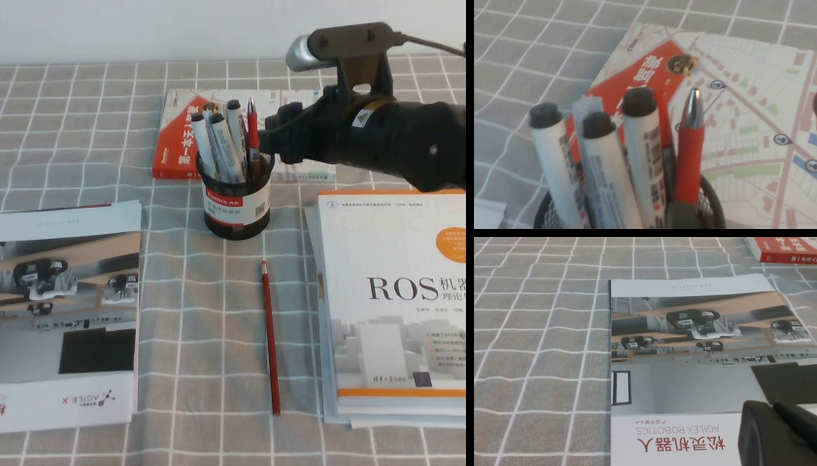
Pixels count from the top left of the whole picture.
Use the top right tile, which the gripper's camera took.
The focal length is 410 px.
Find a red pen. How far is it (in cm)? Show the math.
Pixel: (688, 157)
Edge pixels: (678, 146), (701, 147)
Size in pixels = sqrt((701 - 678)**2 + (147 - 146)**2) = 23 px
Real size ~ 1.1 cm
Distance from the camera = focal length * real size / size in pixels = 410 * 1.1 / 23 = 19.6 cm
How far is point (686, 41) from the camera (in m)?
0.388
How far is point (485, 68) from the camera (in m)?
0.447
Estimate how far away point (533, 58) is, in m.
0.440
